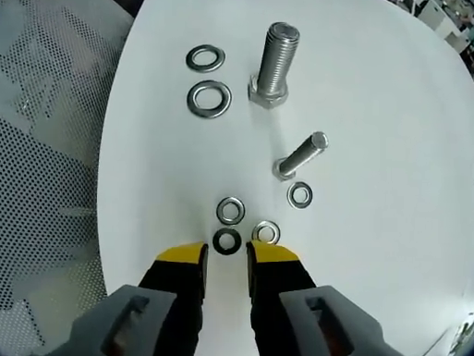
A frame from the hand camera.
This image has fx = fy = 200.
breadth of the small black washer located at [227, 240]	2 centimeters
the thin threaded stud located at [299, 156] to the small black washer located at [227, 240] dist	7 centimeters
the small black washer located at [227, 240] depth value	12 centimeters
